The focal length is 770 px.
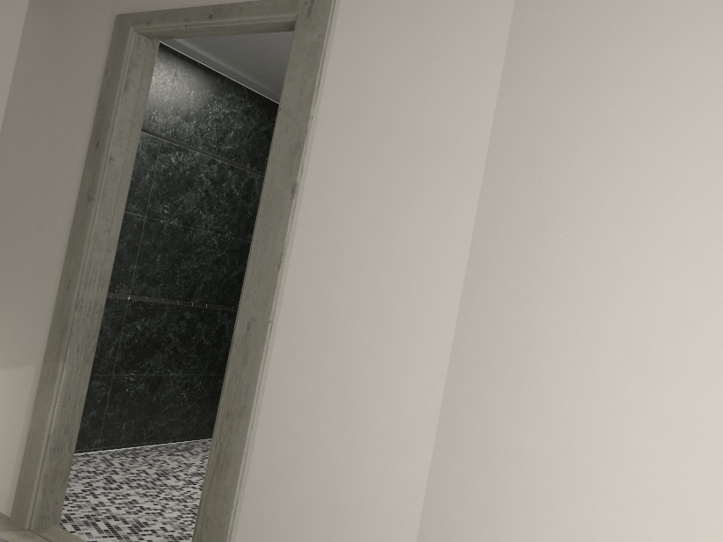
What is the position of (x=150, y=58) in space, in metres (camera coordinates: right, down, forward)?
(-1.03, -1.06, 4.09)

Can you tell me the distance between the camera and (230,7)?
3517 millimetres

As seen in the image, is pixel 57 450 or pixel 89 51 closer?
pixel 57 450

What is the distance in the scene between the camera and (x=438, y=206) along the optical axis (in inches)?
109

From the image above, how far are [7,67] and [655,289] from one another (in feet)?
12.9

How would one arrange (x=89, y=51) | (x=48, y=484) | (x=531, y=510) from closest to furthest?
(x=531, y=510), (x=48, y=484), (x=89, y=51)

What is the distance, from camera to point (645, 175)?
7.47 feet

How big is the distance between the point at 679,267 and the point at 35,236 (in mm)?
3351

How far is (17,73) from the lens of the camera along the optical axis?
468cm

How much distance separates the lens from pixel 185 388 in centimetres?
618

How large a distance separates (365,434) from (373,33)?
1516 millimetres

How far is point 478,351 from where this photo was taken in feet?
8.49

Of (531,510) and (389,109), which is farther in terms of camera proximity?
(389,109)

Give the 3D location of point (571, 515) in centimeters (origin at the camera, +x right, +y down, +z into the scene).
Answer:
(64, 75, 228)

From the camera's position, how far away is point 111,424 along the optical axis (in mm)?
5648

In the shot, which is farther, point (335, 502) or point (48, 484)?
point (48, 484)

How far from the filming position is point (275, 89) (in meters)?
6.25

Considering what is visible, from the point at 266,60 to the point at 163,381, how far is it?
2.45m

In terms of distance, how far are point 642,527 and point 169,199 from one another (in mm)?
4417

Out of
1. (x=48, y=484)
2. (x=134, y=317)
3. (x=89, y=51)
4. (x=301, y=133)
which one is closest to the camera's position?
(x=301, y=133)

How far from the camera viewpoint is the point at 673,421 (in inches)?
83.2

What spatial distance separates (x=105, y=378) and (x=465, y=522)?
3.64m

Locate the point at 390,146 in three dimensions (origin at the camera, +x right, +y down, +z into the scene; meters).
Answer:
(0.11, -0.46, 2.90)
